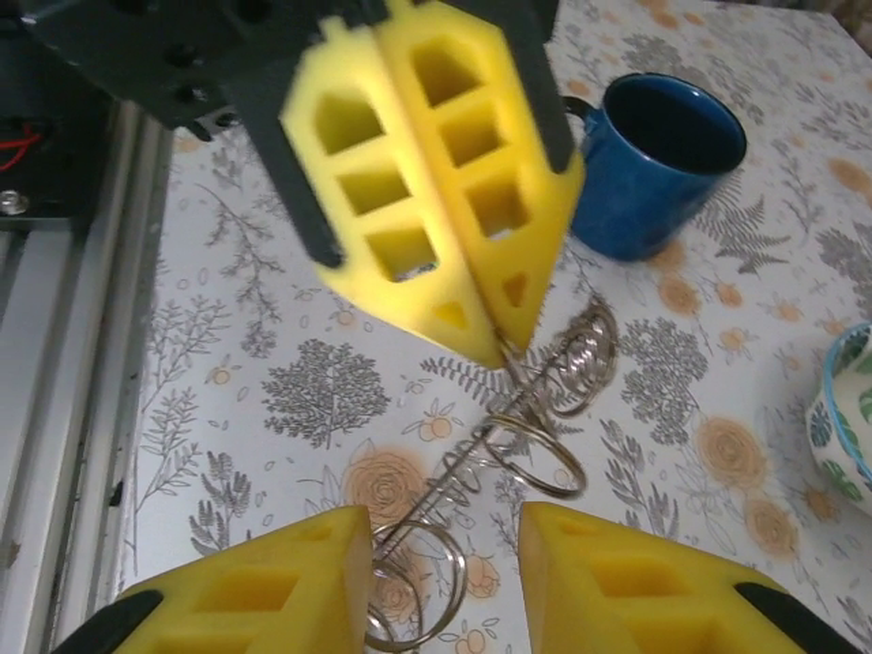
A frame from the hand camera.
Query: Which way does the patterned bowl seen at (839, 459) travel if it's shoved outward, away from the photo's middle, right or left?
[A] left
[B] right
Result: [B] right
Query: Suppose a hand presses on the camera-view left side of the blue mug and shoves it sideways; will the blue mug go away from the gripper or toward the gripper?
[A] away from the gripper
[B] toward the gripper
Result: [A] away from the gripper
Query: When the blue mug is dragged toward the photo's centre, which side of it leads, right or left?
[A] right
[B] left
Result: [B] left
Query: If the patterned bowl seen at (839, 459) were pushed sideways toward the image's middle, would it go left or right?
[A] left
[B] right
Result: [A] left
